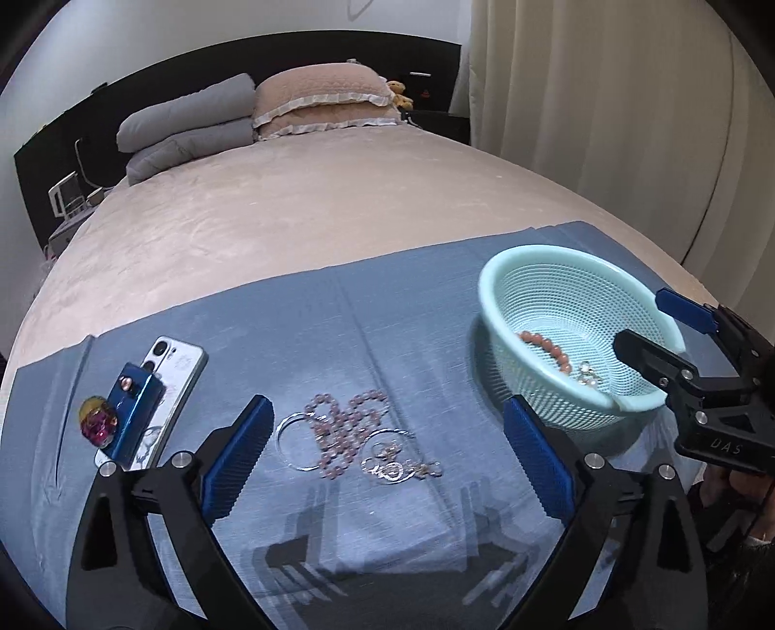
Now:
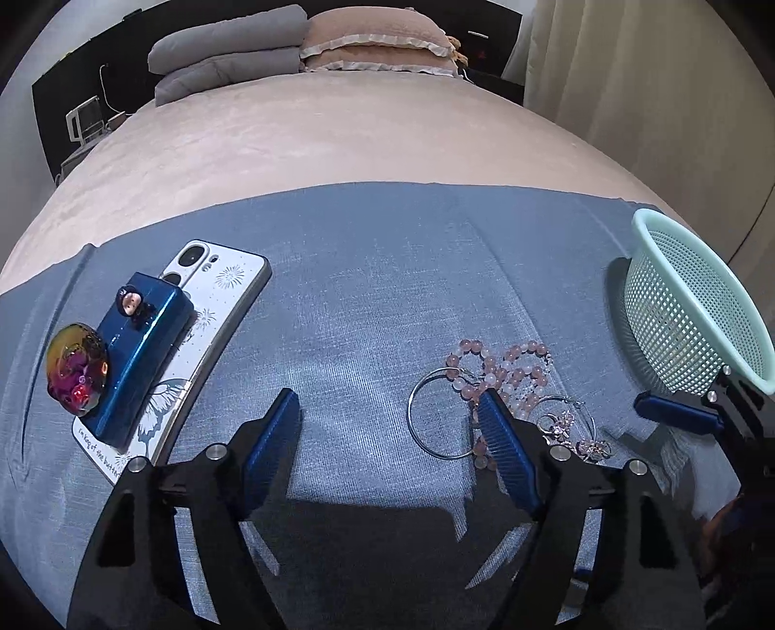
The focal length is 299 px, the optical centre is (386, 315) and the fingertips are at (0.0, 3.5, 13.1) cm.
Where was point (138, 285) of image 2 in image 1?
[129, 373]
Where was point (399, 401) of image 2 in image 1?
[275, 435]
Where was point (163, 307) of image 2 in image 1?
[145, 385]
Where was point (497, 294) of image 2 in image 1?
[353, 357]
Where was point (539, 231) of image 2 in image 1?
[414, 291]
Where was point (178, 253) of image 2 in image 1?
[152, 346]
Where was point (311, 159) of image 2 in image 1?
[239, 258]
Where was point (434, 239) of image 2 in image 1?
[315, 318]
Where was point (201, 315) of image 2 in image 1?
[168, 388]
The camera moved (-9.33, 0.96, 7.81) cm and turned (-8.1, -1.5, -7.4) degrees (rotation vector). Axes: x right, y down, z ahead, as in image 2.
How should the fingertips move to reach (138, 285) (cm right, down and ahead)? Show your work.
Same point in image 1: (129, 373)
Lens distortion: too large to triangulate
Depth by eye ≈ 12.2 cm
Right of the camera ≈ -13.7 cm
Down from the camera ≈ -1.7 cm
From the fingertips = (right, down, depth) - fingertips = (-13.7, -1.7, 12.2) - (0.0, 3.5, 13.1) = (-13.7, -5.2, -0.9) cm
If I closed now, would that point be between the fingertips? no
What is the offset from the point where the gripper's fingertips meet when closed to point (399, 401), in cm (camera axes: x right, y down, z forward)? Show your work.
Same point in image 1: (275, 435)
Lens distortion: too large to triangulate
Depth by eye ≈ 13.5 cm
Right of the camera = (x - centre x) * depth / focal length = (399 - 386) * 13.5 / 299 = 0.6 cm
Down from the camera = (y - centre y) * depth / focal length = (401 - 315) * 13.5 / 299 = 3.9 cm
From the fingertips = (right, down, depth) - fingertips = (0.6, 3.9, 13.5) - (0.0, 3.5, 13.1) = (0.6, 0.4, 0.4) cm
If I closed now, would that point be between the fingertips? yes
